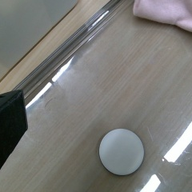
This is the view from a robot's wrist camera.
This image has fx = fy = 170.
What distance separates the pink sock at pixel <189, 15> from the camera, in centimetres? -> ~16.9 cm.
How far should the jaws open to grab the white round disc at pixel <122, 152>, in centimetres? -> ~3.6 cm.
